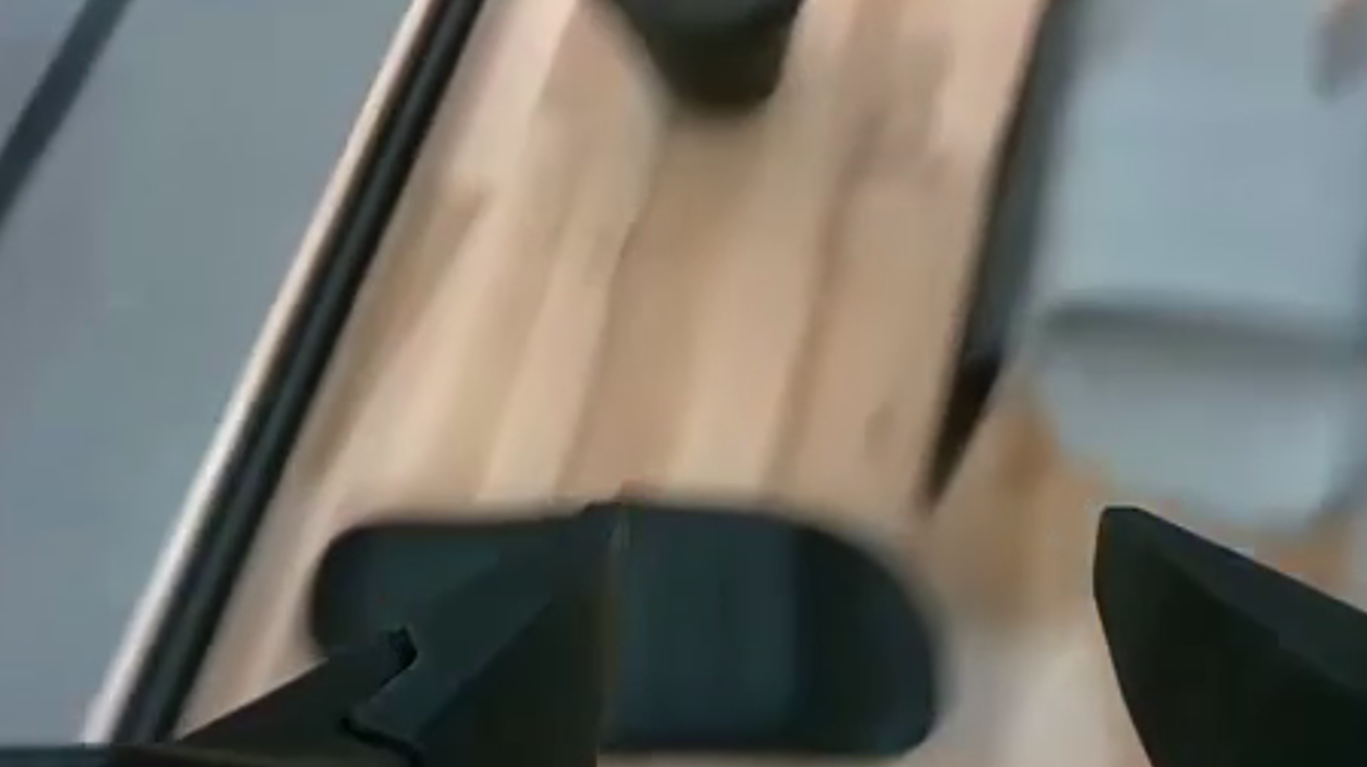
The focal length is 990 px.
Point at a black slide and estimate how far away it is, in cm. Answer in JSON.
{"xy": [771, 628], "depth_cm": 40.0}
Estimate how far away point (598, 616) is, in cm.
9.2
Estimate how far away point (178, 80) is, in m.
1.667
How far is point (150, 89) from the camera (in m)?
1.666
